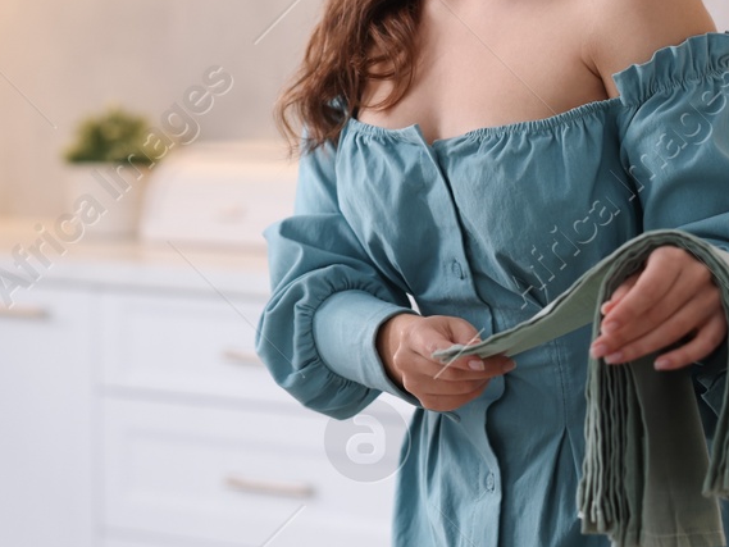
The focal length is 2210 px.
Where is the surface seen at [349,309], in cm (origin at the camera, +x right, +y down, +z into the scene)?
(-1, 3, 175)

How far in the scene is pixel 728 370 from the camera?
4.64 ft

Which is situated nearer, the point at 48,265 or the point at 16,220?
the point at 48,265

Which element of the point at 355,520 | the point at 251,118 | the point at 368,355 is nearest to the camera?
the point at 368,355

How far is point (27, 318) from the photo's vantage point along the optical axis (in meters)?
3.80

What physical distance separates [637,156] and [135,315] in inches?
80.7

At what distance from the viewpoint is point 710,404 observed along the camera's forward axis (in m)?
1.53

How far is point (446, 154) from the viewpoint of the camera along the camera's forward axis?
1.78m

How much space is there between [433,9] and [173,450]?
6.15 feet

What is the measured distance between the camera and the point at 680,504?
56.6 inches

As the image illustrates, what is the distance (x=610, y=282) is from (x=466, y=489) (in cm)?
40

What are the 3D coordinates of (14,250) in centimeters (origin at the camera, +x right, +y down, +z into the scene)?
(-63, -4, 394)

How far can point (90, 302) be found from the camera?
3.71 metres

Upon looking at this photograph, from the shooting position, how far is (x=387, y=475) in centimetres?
335

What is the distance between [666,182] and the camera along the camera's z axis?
1.65 meters

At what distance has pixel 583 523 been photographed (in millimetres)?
1434

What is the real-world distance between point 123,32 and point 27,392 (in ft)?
2.81

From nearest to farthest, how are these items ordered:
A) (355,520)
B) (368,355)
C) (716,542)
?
(716,542)
(368,355)
(355,520)

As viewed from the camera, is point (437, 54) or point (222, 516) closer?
point (437, 54)

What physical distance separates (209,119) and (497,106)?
2472mm

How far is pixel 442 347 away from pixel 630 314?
0.23m

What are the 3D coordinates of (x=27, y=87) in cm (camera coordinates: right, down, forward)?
(-69, -38, 450)

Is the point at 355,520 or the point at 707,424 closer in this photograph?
the point at 707,424
